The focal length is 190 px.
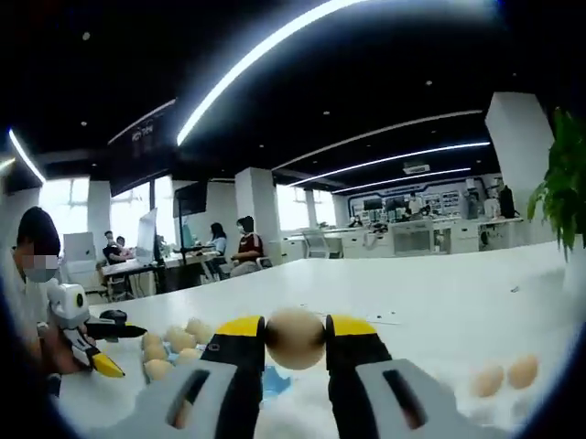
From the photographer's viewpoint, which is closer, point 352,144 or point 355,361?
point 355,361

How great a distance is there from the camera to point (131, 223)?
317.8 centimetres

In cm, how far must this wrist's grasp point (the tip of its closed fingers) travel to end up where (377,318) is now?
28.8

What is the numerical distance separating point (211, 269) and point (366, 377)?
2.436 m

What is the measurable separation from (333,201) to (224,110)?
450.0 cm

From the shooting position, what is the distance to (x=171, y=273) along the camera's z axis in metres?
1.924

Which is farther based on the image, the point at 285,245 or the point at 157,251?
the point at 285,245

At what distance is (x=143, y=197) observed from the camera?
3.435m

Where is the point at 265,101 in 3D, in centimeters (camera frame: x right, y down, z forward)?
(-41.3, -172.3, 221.2)

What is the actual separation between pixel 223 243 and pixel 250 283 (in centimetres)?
204.9

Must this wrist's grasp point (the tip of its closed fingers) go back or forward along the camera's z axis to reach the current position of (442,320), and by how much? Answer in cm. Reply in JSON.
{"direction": "forward", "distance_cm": 11.8}

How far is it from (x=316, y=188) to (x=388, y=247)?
386.5 centimetres

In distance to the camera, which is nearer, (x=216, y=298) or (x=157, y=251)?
(x=216, y=298)

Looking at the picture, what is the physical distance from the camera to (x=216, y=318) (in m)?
0.412

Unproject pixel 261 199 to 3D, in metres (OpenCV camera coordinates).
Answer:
(-0.841, -0.653, 4.588)

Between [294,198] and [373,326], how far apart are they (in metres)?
5.491

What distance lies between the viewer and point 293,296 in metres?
0.547

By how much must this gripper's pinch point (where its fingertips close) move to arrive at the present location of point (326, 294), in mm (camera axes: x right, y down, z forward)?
(77, 141, 407)

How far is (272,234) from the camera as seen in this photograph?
4792mm

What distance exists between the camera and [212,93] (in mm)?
1628

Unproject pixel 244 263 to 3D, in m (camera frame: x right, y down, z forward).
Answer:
(-0.648, 0.469, 2.354)

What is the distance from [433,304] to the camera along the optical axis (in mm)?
320

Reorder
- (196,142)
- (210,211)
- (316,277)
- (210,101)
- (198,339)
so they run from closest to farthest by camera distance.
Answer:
(198,339), (316,277), (210,101), (196,142), (210,211)

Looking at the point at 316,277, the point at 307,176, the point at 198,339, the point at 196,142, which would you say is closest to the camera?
the point at 198,339

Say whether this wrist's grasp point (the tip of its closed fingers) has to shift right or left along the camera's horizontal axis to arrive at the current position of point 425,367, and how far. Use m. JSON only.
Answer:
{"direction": "right", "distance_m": 0.156}

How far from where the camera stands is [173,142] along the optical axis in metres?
0.661

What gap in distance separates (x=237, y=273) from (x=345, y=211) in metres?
4.578
